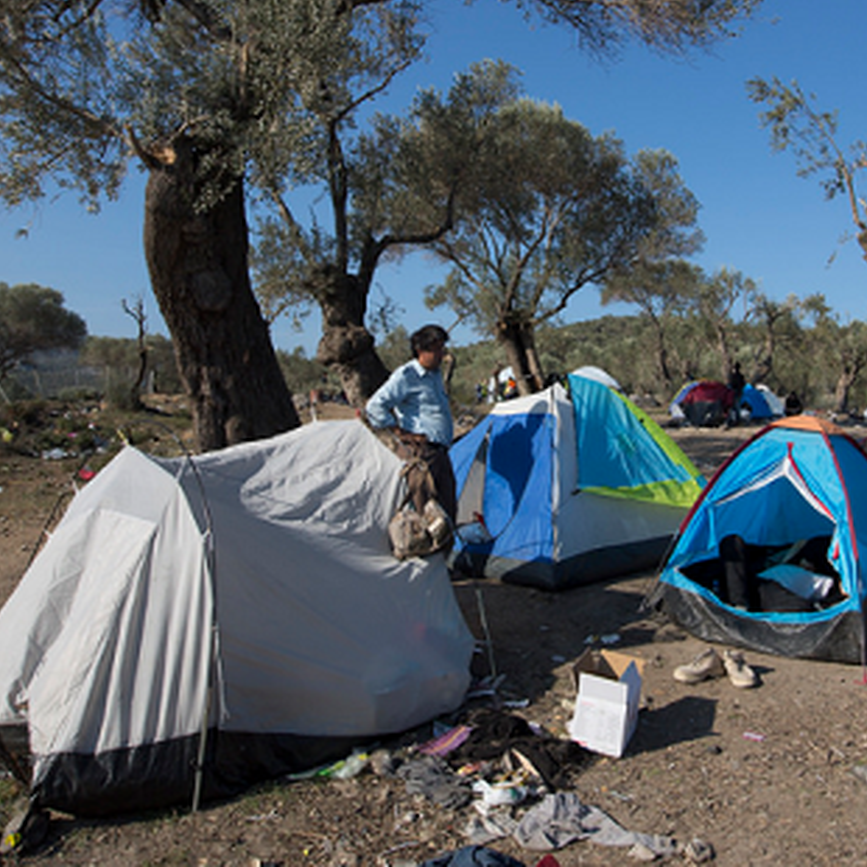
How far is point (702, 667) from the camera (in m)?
5.422
